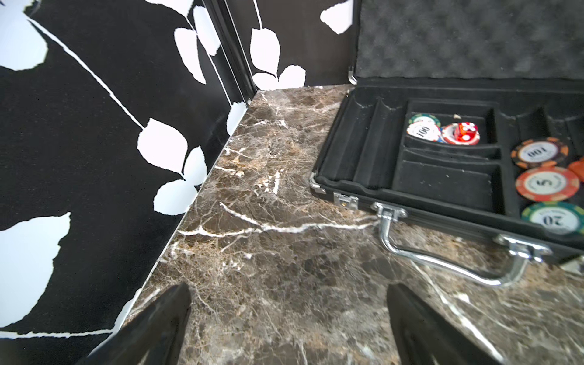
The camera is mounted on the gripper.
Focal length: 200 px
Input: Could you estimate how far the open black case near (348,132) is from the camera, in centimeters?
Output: 31.7cm.
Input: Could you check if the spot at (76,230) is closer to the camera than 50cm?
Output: Yes.
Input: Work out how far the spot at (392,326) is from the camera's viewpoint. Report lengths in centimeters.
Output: 9.4cm.
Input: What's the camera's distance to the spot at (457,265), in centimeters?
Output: 19.3cm.
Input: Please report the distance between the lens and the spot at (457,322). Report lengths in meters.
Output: 0.176m.
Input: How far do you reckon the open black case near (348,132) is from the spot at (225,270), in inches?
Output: 9.9in.
